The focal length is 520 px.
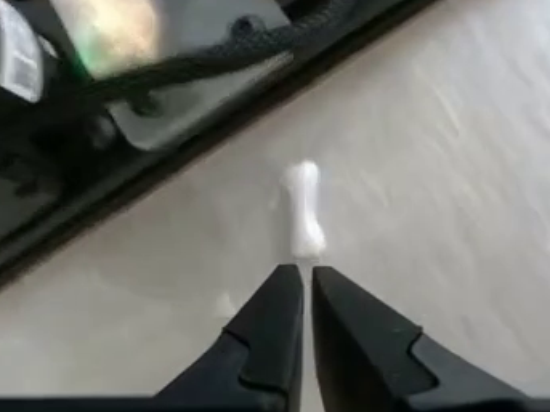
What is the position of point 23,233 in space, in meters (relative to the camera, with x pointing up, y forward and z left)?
(-0.007, 0.139, 0.069)

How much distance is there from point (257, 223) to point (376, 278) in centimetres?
3.6

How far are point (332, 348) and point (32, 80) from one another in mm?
93

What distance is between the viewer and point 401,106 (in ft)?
0.474

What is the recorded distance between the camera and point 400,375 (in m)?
0.063

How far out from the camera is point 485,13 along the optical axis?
5.69 inches

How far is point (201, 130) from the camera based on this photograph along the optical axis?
14.1 centimetres

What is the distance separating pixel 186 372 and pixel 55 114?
79 millimetres

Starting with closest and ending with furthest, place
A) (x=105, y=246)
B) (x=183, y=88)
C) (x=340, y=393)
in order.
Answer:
(x=340, y=393) → (x=183, y=88) → (x=105, y=246)

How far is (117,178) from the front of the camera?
140 mm

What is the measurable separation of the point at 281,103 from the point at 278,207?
30mm

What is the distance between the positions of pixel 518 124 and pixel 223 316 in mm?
95

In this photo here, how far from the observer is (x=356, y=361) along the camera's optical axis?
72mm

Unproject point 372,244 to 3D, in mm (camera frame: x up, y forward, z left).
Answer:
(-10, 141, -26)

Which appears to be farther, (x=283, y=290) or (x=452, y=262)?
(x=452, y=262)

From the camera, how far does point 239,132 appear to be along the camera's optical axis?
0.152 metres

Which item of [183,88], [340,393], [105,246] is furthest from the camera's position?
[105,246]

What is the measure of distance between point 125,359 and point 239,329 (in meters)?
0.087

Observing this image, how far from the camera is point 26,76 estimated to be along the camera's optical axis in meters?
0.120

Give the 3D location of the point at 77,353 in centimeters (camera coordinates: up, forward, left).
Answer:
(-4.3, 15.1, 5.8)

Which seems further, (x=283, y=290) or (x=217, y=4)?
(x=217, y=4)

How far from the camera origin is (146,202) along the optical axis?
0.154 meters

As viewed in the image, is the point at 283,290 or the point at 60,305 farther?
the point at 60,305
